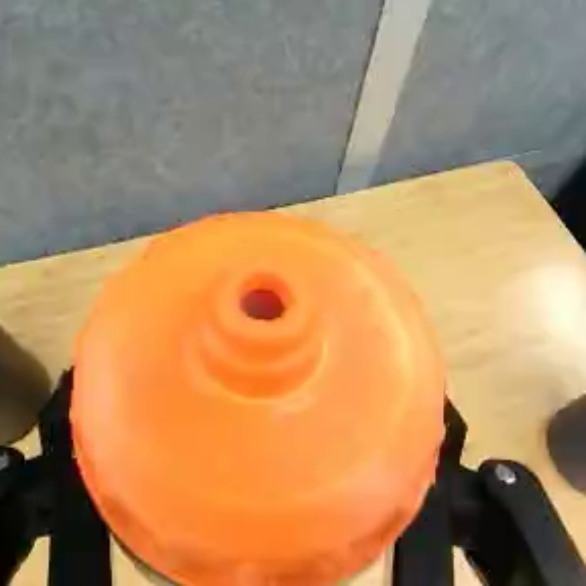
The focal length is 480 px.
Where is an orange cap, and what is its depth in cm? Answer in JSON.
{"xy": [257, 412], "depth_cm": 7.3}
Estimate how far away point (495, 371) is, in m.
0.407
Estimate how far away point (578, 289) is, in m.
0.453
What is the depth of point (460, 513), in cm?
11.3
